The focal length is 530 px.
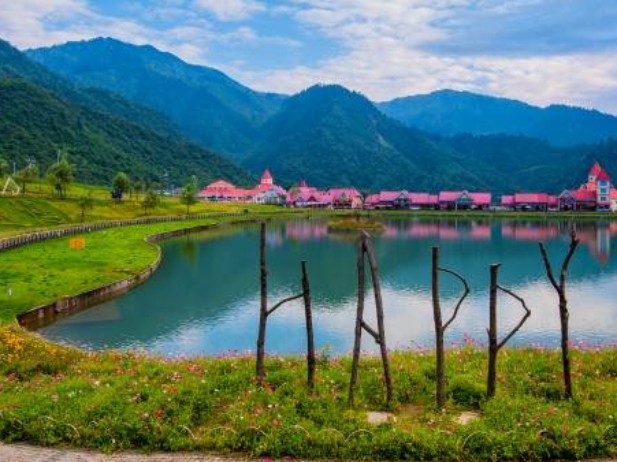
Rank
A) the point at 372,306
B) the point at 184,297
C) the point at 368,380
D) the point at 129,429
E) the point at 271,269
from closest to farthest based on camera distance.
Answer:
1. the point at 129,429
2. the point at 368,380
3. the point at 372,306
4. the point at 184,297
5. the point at 271,269

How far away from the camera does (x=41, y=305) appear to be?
26.7 m

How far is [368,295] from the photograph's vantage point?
31.6 m

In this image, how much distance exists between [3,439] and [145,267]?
30.4 metres

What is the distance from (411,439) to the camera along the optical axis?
29.7 ft

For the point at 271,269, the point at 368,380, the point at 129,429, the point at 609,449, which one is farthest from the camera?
the point at 271,269

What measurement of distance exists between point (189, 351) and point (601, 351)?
587 inches

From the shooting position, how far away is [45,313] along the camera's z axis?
27.0 meters

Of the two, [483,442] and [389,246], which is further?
[389,246]

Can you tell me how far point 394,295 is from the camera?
31372mm

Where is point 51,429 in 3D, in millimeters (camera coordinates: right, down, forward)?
(-4548, 3544, 10405)

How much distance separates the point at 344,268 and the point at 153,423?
33743mm

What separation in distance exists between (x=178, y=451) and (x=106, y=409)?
201 cm

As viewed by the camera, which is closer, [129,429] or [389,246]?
[129,429]

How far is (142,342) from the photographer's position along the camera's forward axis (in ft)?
76.4

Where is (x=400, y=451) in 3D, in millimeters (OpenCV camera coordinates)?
(1572, 3660, 8969)

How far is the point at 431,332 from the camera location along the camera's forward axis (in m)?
23.0

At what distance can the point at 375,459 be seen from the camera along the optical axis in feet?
29.4

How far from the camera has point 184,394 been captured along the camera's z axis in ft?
37.8

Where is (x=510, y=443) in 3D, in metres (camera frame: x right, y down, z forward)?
(3.43, 3.56, 8.81)

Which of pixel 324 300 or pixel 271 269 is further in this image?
pixel 271 269

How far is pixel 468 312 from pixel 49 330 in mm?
19230

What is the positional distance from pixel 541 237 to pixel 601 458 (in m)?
65.9
